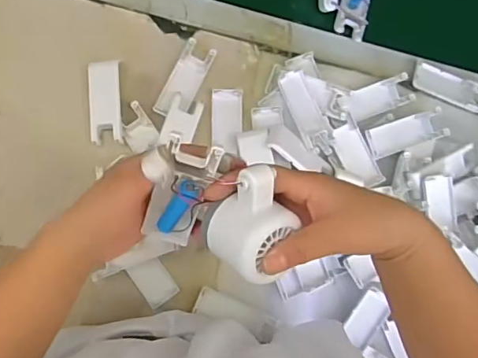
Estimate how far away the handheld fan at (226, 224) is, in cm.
35.3
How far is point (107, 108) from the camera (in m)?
0.571
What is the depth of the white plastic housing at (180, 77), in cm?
60.5
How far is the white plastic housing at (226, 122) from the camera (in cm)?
60.6
